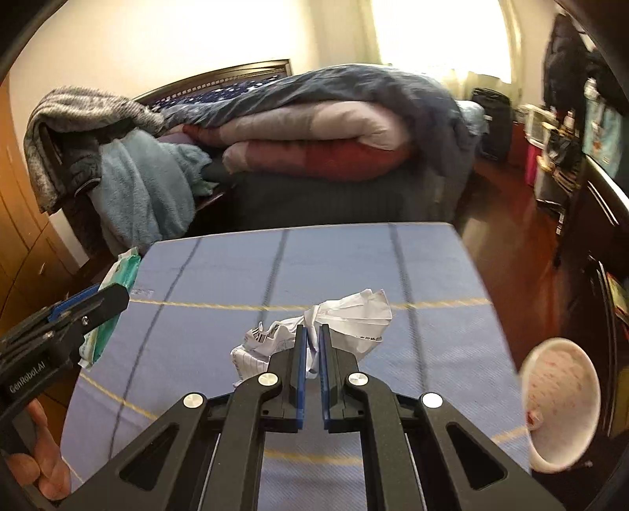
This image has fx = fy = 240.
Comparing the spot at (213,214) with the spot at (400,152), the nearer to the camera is the spot at (400,152).
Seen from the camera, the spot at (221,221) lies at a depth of 0.760 m.
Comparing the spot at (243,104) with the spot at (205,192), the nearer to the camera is the spot at (243,104).
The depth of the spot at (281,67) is 2.008 m.
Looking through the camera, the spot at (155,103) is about 1.299 m away.
